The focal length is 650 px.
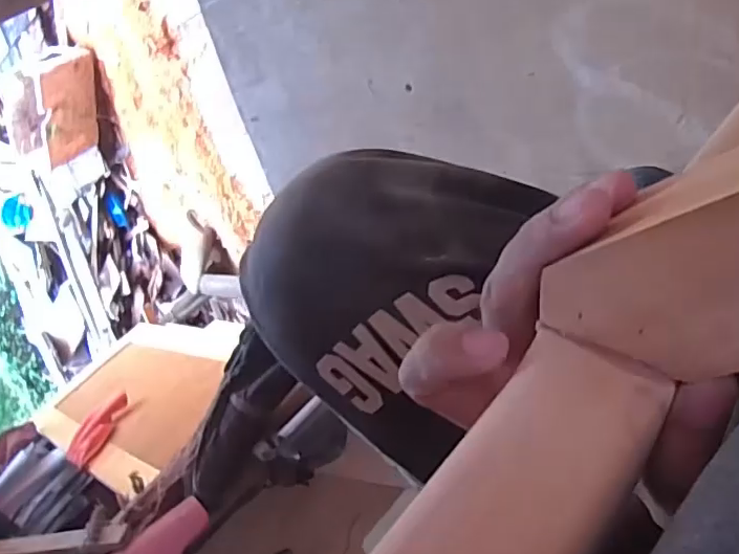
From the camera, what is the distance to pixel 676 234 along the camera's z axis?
5.34 inches

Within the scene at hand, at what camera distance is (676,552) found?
0.108 meters

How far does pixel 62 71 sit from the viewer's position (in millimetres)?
2948

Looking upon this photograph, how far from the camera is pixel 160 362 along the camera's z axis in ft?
8.854

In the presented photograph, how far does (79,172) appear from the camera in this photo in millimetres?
3636

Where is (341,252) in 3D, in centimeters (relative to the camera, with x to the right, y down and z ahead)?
(-1.5, -1.3, 32.9)

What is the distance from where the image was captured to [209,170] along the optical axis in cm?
275.1

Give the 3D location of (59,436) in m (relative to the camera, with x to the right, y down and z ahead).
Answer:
(-1.366, 0.614, 2.463)

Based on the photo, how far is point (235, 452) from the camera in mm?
1171

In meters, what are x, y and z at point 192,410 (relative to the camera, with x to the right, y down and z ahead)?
(-0.666, 0.462, 2.272)

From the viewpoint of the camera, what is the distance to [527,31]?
1.896 ft

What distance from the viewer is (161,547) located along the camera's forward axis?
104.2 centimetres
